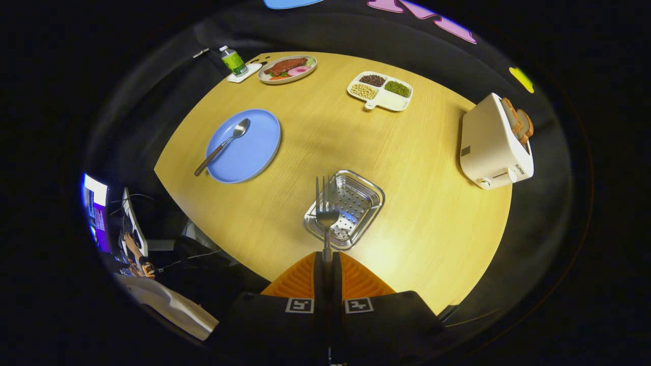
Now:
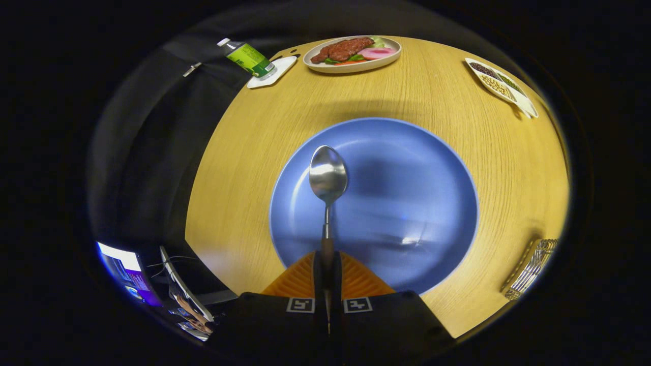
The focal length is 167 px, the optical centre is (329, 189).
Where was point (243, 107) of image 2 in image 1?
[219, 93]
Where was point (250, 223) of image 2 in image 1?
[200, 152]
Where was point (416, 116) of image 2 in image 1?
[284, 110]
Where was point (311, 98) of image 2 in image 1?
[249, 97]
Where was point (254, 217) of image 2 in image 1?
[203, 149]
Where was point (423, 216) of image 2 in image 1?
[260, 148]
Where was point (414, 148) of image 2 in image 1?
[269, 123]
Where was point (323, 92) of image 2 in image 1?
[256, 94]
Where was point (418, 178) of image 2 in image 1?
[265, 134]
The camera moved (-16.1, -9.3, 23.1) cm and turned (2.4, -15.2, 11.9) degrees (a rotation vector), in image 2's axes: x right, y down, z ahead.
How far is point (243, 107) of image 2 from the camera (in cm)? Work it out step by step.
In image 1: (219, 93)
Lens distortion: too large to triangulate
Depth: about 31.1 cm
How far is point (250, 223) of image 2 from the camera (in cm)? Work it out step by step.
In image 1: (200, 152)
Lens distortion: too large to triangulate
Depth: about 21.7 cm
